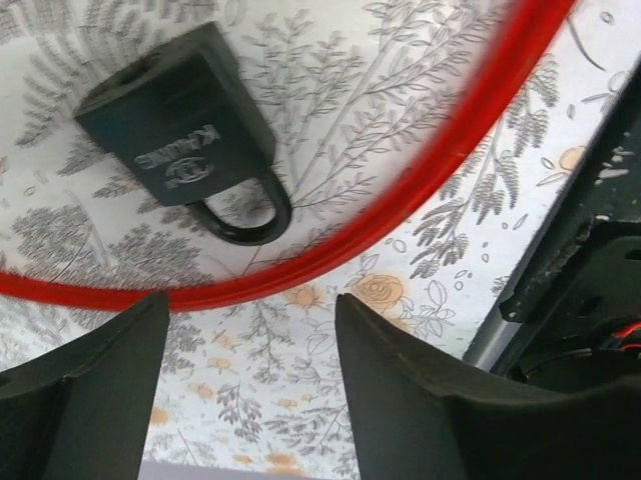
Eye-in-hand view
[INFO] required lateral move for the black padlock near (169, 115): left
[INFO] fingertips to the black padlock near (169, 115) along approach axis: 36 mm
